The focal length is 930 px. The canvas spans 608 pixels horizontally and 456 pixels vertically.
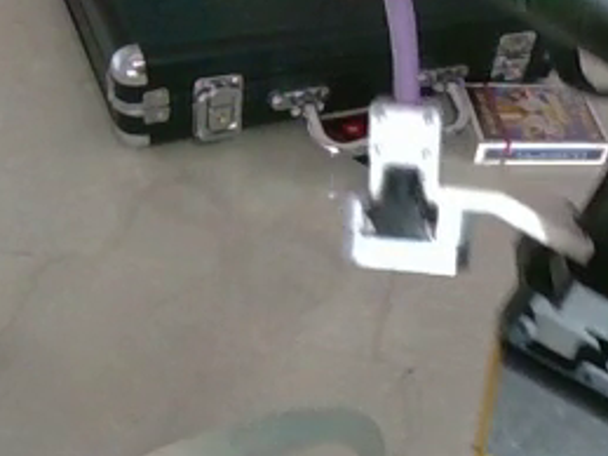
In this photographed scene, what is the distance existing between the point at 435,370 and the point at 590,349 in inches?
7.08

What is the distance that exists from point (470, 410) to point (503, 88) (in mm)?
239

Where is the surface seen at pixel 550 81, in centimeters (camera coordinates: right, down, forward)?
(16.8, -10.0, 61.2)

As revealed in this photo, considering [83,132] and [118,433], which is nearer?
[118,433]

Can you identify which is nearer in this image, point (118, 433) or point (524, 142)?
point (118, 433)

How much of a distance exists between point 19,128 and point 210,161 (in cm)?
10.6

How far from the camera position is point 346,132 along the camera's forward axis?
559 millimetres

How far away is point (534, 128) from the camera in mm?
564

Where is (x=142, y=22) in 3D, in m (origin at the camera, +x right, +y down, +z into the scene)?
(-0.084, -0.110, 0.519)

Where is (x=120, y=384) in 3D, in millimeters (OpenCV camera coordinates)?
(-81, 71, 437)

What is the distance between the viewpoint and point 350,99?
1.850ft

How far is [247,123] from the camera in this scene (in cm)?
54.8

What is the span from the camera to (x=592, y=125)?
57.3 cm

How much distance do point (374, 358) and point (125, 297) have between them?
125 millimetres

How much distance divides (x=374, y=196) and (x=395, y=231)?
0.01 meters

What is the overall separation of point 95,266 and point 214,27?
146mm

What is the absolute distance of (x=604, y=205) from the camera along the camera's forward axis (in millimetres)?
273

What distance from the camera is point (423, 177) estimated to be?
271mm

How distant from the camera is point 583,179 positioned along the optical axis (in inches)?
21.99

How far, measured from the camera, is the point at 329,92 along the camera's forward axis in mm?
554
